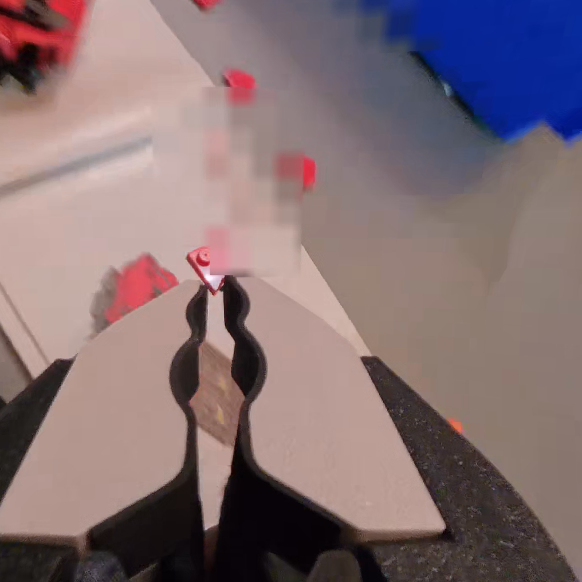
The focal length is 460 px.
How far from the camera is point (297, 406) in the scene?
8.4 cm

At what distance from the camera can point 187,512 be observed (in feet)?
0.228

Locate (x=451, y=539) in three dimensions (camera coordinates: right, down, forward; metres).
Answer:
(0.021, 0.034, 0.065)

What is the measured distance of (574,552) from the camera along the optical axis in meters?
0.245

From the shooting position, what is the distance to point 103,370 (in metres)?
0.086

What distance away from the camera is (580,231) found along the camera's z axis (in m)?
0.335

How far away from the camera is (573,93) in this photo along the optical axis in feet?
0.875

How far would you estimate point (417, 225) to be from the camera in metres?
0.262

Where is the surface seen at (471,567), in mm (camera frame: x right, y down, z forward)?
(23, 36, 62)

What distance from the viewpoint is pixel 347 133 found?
0.257 meters

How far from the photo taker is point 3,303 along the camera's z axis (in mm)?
146
